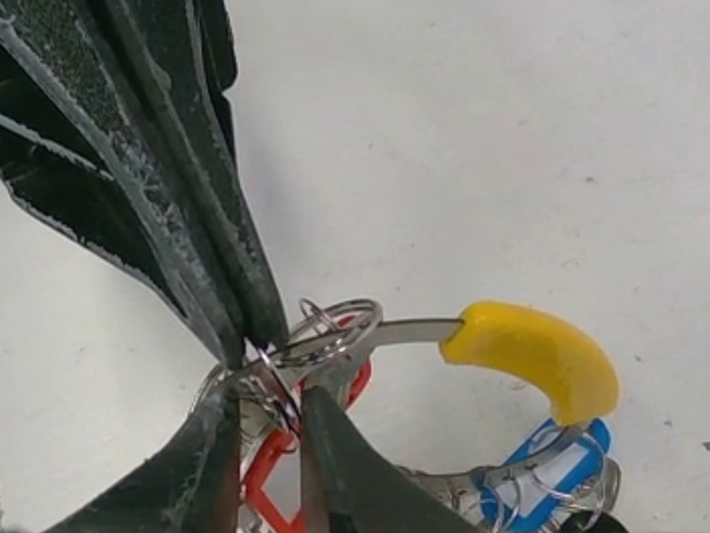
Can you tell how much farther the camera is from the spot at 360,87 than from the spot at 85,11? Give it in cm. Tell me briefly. In this image, the spot at 360,87 is behind the spot at 85,11 by roughly 23.7 cm.
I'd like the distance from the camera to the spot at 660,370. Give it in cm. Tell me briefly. The spot at 660,370 sits 27.1 cm from the camera.
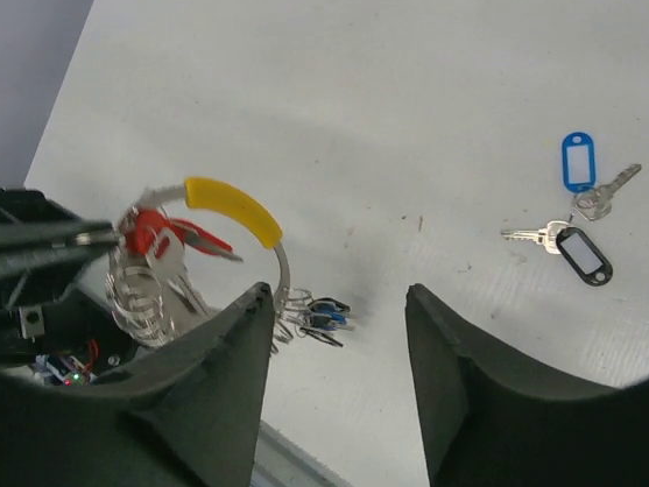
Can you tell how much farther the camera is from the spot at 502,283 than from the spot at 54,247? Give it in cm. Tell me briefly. In this image, the spot at 502,283 is behind the spot at 54,247 by roughly 16.4 cm.
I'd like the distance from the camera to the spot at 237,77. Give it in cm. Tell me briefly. The spot at 237,77 sits 52.3 cm from the camera.
